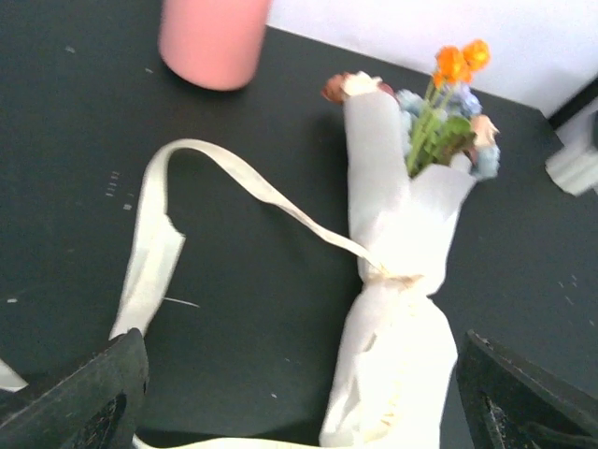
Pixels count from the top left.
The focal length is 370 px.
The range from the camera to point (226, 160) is 402 mm.
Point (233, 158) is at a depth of 400 mm.
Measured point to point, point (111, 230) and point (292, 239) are 172 mm apart.
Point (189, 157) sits 394 mm from the camera.
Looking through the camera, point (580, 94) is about 802 mm away.
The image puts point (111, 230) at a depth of 322 mm.
